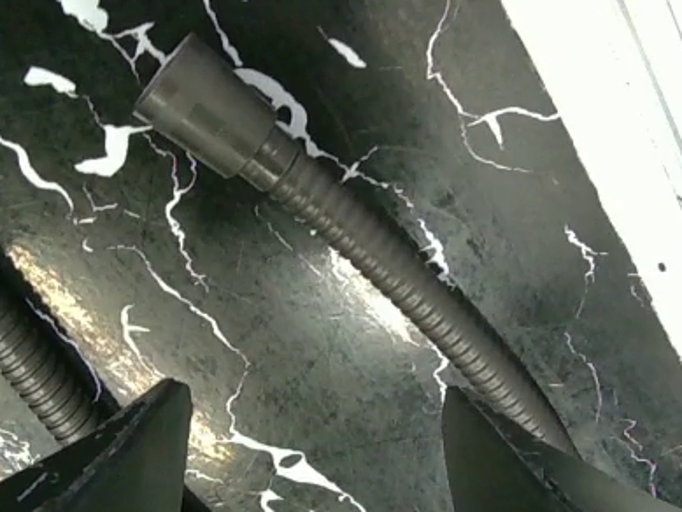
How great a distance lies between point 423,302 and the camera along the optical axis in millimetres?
186

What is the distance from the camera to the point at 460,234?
0.630ft

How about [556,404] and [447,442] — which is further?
[556,404]

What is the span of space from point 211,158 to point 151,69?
2.7 centimetres

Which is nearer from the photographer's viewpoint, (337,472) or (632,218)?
(632,218)

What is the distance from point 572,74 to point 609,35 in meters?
0.01

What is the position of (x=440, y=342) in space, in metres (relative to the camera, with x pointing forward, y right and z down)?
(0.193, 0.028, 0.025)

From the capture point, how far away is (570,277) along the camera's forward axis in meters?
0.20

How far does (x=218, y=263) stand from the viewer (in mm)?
185

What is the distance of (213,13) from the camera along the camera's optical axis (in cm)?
15.9

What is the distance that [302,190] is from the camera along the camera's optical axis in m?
0.17

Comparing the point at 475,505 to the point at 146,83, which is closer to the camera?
the point at 475,505

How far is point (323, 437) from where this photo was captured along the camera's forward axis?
21.3cm

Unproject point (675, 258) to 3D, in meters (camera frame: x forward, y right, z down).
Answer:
(0.206, 0.099, 0.001)

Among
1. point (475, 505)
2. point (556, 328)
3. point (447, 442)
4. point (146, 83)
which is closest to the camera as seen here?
point (475, 505)

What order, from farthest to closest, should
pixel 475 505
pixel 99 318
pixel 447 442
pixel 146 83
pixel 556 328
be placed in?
1. pixel 556 328
2. pixel 99 318
3. pixel 146 83
4. pixel 447 442
5. pixel 475 505

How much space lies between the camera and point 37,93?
0.16m

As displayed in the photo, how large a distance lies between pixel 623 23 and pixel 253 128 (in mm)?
97

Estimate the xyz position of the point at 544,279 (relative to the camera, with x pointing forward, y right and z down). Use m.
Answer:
(0.202, 0.059, 0.007)

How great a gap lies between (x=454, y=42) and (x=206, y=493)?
0.501ft

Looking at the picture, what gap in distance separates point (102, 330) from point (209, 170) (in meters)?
0.06

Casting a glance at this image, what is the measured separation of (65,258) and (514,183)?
12.1 centimetres

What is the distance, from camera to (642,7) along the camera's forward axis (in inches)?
6.96
